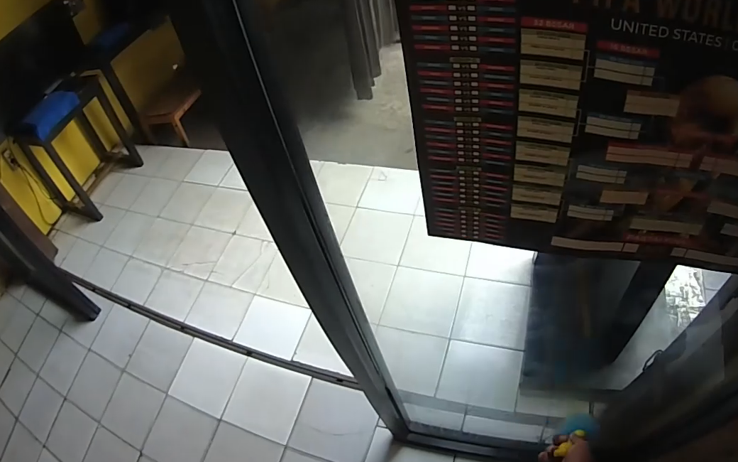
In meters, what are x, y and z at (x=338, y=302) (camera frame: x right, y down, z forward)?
(-0.047, 0.112, 0.677)

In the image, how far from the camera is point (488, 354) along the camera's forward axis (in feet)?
5.392

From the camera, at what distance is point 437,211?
1.455ft

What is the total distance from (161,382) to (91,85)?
2114 mm

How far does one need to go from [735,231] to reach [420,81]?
0.345 metres

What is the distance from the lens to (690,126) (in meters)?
0.267

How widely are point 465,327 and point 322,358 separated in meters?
0.601

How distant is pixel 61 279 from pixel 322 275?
7.121 ft

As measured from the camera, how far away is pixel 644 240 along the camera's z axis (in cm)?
37.7

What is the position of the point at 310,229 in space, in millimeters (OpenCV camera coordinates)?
(-72, -1, 538)

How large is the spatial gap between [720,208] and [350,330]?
592 mm

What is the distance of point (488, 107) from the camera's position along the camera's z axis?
0.324 m

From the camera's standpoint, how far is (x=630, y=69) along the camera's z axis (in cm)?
25.0

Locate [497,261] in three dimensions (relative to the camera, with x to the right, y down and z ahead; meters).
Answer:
(0.596, 0.146, 1.974)

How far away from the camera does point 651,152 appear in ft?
0.975

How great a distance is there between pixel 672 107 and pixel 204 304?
6.777ft

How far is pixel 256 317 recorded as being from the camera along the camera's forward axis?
76.22 inches

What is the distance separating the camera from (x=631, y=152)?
11.97 inches
